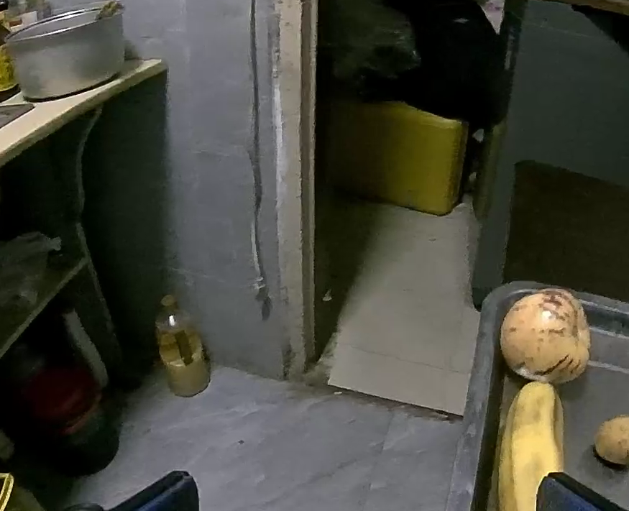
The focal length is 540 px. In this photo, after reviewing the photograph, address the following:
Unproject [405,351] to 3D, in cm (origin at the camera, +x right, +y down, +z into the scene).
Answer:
(23.2, 24.2, 132.9)

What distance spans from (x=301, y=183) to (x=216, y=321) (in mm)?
423

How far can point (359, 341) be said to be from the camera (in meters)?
1.360

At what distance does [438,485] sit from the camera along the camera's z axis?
1.017 m

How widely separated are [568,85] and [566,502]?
1.128 m

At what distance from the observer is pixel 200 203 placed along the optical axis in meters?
1.047

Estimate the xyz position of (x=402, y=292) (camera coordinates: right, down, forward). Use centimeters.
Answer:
(25.2, 10.4, 151.9)

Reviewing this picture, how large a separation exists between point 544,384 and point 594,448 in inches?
1.95

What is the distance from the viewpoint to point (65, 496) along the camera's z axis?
3.288 ft

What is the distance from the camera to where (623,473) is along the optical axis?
0.234 m

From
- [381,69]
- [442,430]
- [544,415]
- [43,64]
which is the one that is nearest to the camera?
[544,415]

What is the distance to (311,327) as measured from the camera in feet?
4.037

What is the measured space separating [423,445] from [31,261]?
91.9cm

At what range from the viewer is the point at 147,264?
46.34 inches

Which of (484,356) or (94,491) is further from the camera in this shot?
(94,491)

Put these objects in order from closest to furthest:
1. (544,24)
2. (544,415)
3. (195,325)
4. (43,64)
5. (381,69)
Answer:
(544,415), (43,64), (544,24), (195,325), (381,69)

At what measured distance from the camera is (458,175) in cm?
179.2

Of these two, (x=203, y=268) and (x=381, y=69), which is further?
(x=381, y=69)

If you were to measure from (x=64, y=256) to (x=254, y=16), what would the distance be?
61.1 centimetres

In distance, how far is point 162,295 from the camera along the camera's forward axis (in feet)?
3.998

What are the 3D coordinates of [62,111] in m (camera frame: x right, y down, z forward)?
(-0.369, -0.222, 0.702)

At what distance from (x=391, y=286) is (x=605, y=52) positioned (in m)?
0.882

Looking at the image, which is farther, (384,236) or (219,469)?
(384,236)
